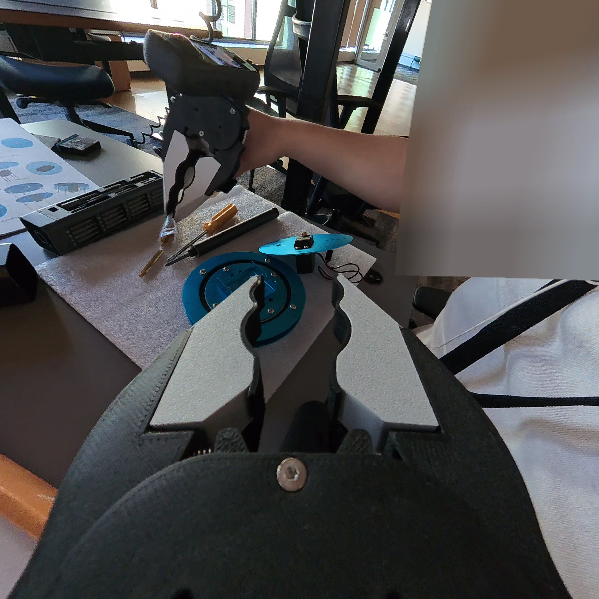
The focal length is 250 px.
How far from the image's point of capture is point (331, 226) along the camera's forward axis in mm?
1386

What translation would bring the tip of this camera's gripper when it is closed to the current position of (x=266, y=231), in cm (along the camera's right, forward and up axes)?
(-4.9, 22.5, 8.8)

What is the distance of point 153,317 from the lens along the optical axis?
0.251 m

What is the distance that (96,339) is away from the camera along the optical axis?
0.749ft

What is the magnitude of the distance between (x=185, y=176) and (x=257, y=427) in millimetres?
302

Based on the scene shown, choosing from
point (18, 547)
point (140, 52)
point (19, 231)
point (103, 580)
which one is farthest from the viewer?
point (140, 52)

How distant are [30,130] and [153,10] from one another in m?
1.817

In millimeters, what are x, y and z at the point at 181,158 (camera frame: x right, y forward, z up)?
(-137, 290, 164)

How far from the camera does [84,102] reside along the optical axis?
56.84 inches

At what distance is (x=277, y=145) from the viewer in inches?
12.69

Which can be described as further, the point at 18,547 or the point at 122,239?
the point at 122,239

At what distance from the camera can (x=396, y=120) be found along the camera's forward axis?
3982mm

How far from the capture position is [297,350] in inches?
10.13

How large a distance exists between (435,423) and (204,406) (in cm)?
6.0

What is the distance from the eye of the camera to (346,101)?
3.947 ft

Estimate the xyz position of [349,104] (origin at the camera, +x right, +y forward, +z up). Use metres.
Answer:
(0.246, 1.225, 0.948)

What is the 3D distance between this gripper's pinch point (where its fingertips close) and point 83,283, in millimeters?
249

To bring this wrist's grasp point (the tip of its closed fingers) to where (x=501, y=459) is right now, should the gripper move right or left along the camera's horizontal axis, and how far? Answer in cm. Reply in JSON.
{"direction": "right", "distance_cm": 4.5}

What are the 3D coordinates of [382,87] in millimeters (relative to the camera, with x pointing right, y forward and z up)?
(445, 1344, 1134)

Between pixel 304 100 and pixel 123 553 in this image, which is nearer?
pixel 123 553

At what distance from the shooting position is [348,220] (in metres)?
1.426

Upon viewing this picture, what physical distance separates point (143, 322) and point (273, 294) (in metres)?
0.129

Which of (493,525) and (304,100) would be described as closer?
(493,525)

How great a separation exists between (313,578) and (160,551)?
0.082ft

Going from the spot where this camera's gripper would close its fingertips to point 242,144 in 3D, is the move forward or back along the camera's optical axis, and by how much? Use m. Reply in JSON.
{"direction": "forward", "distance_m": 0.123}

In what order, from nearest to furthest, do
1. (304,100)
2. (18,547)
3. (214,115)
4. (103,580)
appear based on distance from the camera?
(103,580) → (18,547) → (214,115) → (304,100)

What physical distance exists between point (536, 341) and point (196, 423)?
249mm
